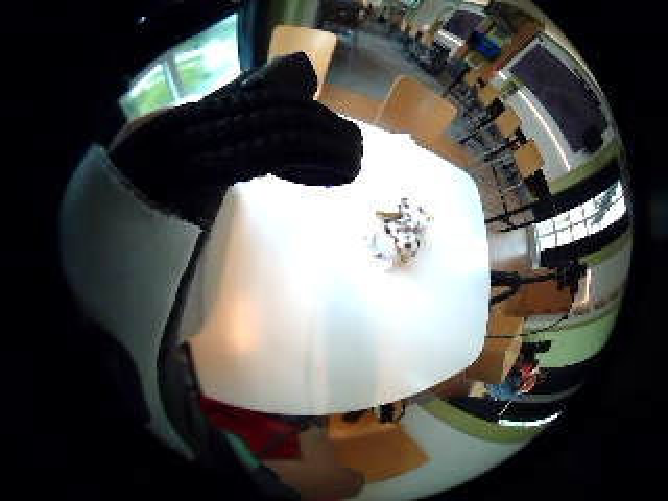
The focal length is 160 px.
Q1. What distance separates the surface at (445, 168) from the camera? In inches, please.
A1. The depth is 18.2 inches.

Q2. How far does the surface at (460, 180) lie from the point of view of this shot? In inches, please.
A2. Close to 18.5 inches.

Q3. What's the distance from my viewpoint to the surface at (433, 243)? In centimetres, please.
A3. Its depth is about 37.6 centimetres.

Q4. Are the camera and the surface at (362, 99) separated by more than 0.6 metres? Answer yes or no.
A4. yes

